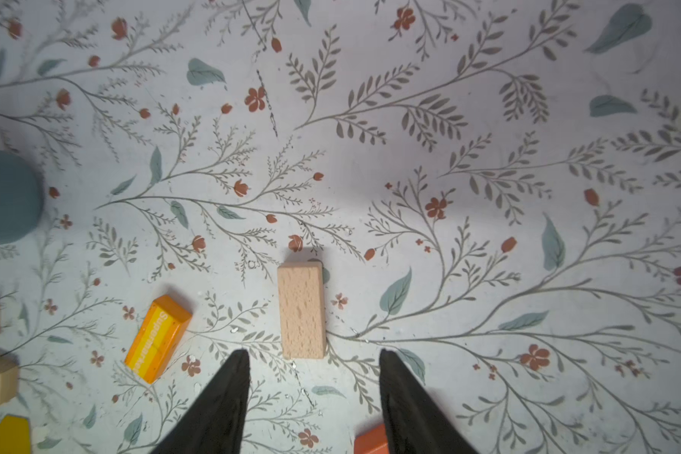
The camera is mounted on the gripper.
<question>If a vertical crop line were drawn between the plain natural wood block seen at (300,276) and the yellow block seen at (166,323), which side, left or right, should you keep to retain the plain natural wood block seen at (300,276)?</question>
<answer>right</answer>
<question>Seen from the camera, does reaching the yellow block seen at (166,323) from its right put the hand between the plain natural wood block seen at (300,276) and the yellow block seen at (166,323)?</question>
<answer>yes</answer>
